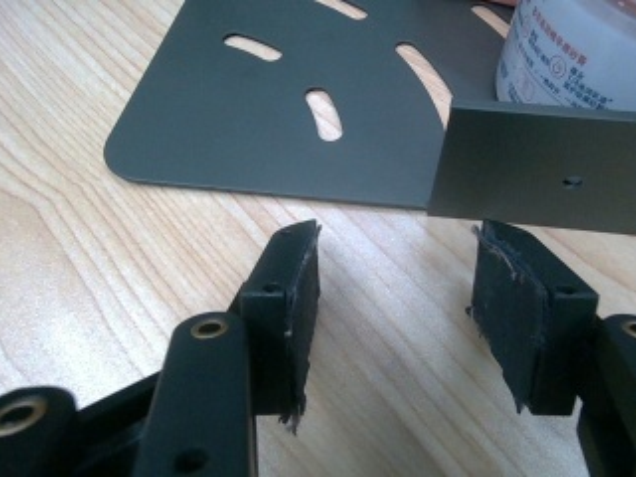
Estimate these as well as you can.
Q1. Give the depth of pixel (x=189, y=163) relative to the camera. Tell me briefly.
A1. The camera is 0.137 meters from pixel (x=189, y=163).

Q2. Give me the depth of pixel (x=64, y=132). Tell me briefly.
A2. Estimated at 0.150 meters.

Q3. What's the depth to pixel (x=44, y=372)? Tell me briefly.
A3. It's 0.109 meters away.

